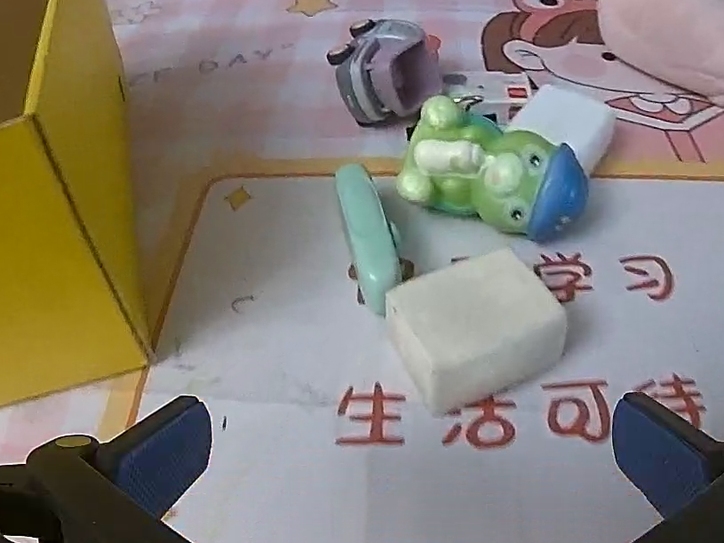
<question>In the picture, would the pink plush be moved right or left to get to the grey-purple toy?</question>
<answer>left</answer>
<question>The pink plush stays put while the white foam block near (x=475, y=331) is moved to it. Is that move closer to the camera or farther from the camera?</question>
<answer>farther</answer>
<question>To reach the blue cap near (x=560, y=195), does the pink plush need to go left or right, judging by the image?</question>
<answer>left</answer>
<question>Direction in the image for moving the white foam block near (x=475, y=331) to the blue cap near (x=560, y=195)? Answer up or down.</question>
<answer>up</answer>
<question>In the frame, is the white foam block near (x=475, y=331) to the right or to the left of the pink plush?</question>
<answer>left</answer>
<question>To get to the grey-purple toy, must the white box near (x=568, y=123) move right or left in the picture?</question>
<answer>left</answer>
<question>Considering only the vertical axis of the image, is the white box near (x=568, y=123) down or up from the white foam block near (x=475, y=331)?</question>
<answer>up</answer>
